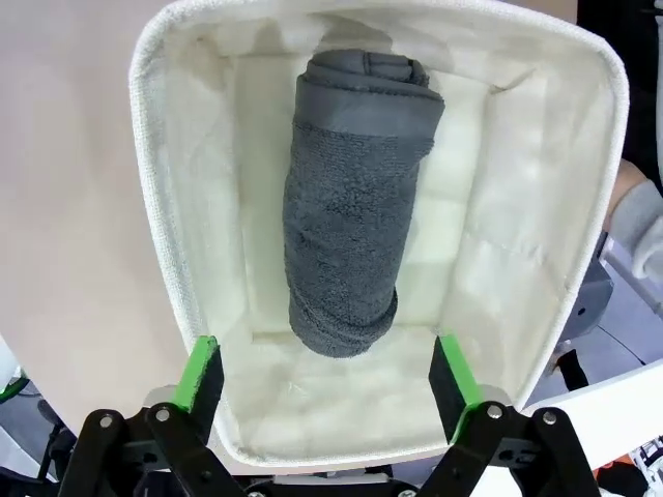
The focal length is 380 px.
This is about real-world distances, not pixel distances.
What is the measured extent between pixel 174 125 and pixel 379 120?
9.4 cm

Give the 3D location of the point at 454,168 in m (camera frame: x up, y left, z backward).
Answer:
(0.066, -0.091, -0.266)

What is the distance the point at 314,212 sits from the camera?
20.1 cm

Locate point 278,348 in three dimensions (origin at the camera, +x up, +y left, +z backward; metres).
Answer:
(-0.082, 0.048, -0.322)

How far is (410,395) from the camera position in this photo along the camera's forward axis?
28.6 cm

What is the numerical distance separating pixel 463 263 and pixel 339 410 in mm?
157

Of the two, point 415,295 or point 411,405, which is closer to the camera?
point 411,405

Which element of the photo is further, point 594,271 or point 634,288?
point 634,288

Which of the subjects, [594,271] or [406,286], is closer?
[406,286]

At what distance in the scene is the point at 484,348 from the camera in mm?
281

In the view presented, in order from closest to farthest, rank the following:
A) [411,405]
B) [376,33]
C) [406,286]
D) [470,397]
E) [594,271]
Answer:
1. [470,397]
2. [376,33]
3. [411,405]
4. [406,286]
5. [594,271]

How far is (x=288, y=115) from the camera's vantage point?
23.5cm

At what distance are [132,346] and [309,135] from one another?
11.29 inches

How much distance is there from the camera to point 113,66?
0.663 ft

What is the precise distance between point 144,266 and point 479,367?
29.0cm

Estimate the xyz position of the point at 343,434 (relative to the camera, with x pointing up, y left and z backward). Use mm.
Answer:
(-132, -8, -256)

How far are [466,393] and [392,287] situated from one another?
13.9 centimetres

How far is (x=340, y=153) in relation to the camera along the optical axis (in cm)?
17.9

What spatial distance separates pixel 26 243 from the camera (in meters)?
0.26

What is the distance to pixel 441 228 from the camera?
294mm

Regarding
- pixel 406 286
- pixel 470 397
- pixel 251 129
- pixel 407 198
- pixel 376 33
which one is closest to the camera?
pixel 470 397

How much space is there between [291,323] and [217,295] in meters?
0.06

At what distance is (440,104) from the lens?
0.592ft
